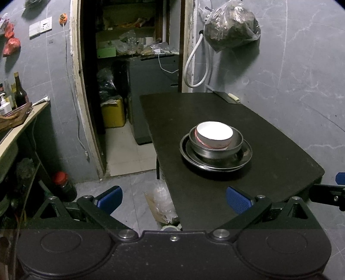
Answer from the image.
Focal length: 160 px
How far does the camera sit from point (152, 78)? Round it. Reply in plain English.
From where the picture was taken, point (152, 78) is about 52 in away.

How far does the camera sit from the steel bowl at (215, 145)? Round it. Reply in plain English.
From where the picture was taken, the steel bowl at (215, 145) is about 13 in away.

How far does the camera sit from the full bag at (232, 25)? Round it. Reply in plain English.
From where the picture was taken, the full bag at (232, 25) is about 19 in away.

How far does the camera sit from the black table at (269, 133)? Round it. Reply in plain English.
From where the picture was taken, the black table at (269, 133) is about 20 in away.

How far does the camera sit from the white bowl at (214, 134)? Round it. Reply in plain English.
From where the picture was taken, the white bowl at (214, 134) is about 13 in away.

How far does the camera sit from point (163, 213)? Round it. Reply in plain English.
From where the picture was taken, point (163, 213) is about 28 in away.

